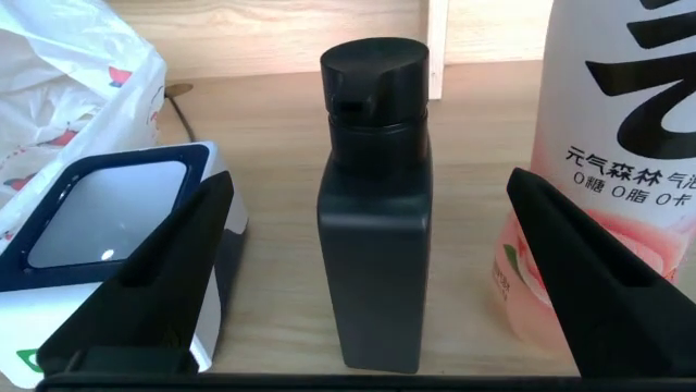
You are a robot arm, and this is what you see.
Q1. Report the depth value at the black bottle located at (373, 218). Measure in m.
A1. 0.102 m

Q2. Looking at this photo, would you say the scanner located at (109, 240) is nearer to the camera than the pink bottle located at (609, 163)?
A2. no

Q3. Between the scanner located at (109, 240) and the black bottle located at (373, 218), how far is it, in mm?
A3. 141 mm

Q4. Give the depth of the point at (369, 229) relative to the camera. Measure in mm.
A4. 103 mm

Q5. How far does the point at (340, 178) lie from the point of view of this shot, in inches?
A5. 4.2 in

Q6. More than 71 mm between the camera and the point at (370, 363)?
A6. yes

